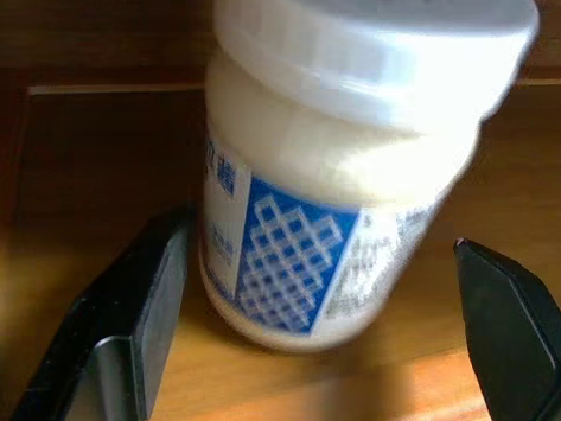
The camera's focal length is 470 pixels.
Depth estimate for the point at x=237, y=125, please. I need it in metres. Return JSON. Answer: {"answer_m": 0.08}
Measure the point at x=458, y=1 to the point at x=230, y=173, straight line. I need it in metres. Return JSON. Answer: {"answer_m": 0.05}
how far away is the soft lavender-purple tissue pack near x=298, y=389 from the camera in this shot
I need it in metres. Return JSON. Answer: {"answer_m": null}
